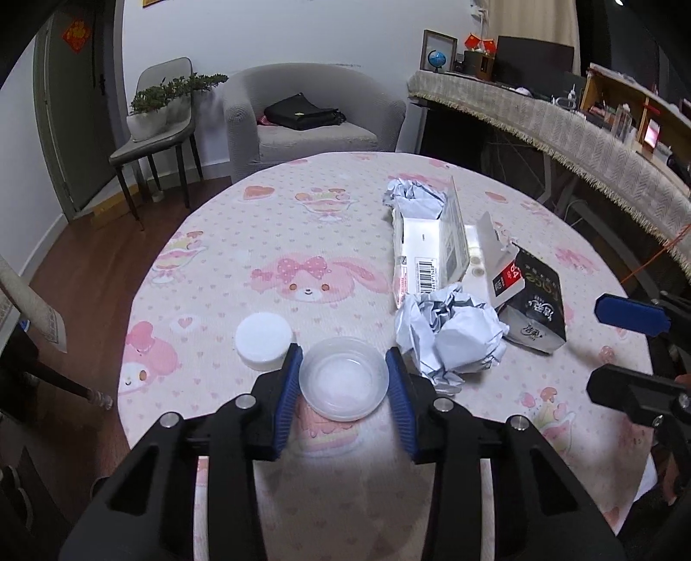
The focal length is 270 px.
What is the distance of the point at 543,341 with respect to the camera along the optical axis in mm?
126

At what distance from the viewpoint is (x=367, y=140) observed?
950mm

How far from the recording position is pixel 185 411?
0.102m

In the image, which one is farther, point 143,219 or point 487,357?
point 143,219

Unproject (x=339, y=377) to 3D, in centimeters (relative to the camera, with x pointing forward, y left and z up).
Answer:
(12.2, 0.2, -4.3)

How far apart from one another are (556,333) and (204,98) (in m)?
1.685

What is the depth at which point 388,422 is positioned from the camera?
0.358 ft

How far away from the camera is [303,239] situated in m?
0.194

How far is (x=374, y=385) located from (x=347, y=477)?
4.6 centimetres

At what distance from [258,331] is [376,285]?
0.257 feet

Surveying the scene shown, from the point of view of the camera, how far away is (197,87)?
2.797 ft

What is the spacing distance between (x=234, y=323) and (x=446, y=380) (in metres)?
0.114

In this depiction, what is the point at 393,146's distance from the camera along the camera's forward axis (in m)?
0.998

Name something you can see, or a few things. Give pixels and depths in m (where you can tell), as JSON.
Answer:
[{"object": "grey armchair", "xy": [314, 142], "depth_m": 0.882}, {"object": "opened white carton", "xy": [432, 246], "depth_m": 0.172}, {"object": "cloth-covered shelf", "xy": [582, 125]}, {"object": "crumpled paper ball", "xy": [451, 334], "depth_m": 0.103}, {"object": "pink tablecloth", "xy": [276, 241], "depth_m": 0.191}, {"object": "clear plastic dish", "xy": [344, 379]}]

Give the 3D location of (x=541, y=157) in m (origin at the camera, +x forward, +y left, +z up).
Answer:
(0.963, -1.023, 0.666)

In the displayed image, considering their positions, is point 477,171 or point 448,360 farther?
point 477,171

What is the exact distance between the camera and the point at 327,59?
3.488 feet

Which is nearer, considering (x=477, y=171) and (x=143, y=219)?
(x=143, y=219)
